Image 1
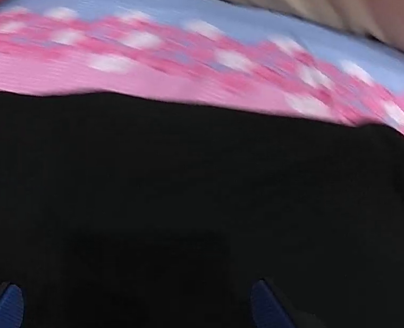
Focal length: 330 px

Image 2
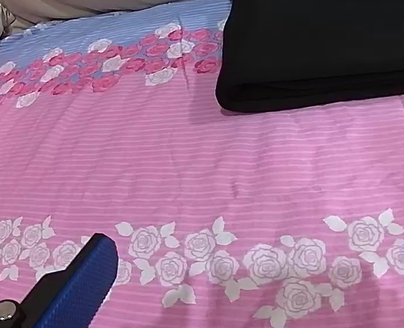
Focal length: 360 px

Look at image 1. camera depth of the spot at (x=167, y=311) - 15 cm
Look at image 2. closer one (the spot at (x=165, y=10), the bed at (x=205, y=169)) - the bed at (x=205, y=169)
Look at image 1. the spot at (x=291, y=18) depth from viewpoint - 42 cm
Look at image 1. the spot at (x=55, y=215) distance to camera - 17 cm
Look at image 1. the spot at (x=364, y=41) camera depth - 41 cm
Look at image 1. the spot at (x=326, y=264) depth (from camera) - 18 cm
